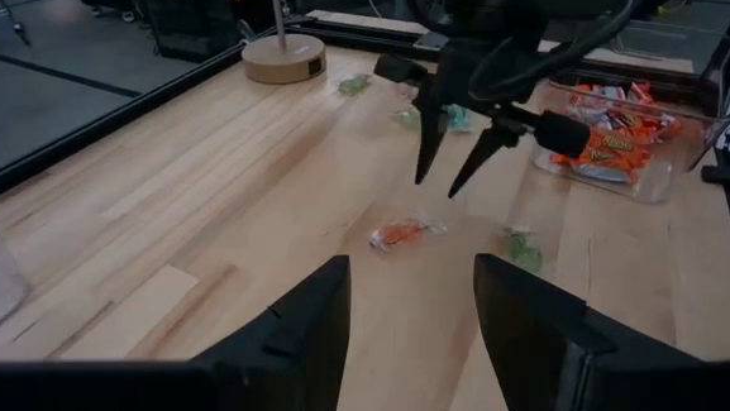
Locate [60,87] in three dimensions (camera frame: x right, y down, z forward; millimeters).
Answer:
(-1944, -750, 2601)

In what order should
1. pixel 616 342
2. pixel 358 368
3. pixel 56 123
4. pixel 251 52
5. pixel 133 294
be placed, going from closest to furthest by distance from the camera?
1. pixel 616 342
2. pixel 358 368
3. pixel 133 294
4. pixel 251 52
5. pixel 56 123

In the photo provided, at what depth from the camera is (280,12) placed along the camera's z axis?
64.6 centimetres

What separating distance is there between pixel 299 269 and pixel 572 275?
0.239 metres

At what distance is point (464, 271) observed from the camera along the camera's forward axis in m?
0.359

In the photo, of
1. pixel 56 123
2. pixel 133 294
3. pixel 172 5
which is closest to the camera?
pixel 133 294

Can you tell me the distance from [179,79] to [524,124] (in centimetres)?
54.2

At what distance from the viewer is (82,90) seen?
2.561 meters

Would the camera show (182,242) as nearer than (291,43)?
Yes

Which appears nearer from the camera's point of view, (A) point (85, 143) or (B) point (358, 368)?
(B) point (358, 368)

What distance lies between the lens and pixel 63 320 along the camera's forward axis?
33.2 cm

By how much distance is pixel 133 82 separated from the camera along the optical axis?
2.615 metres

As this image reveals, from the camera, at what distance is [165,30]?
285.8cm

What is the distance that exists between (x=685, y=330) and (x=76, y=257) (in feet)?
1.721

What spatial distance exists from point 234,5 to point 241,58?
2.038 meters

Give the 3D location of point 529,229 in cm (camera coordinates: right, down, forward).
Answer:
(16.0, 2.3, 39.7)

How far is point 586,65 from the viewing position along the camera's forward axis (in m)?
0.632

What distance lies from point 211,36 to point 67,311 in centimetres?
279.6

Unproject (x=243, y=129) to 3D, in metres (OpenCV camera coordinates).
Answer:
(-0.164, -0.102, 0.553)

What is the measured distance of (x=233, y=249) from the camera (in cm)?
38.7

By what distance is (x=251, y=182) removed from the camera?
46.5cm

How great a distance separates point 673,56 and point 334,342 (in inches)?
30.17

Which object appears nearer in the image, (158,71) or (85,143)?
(85,143)
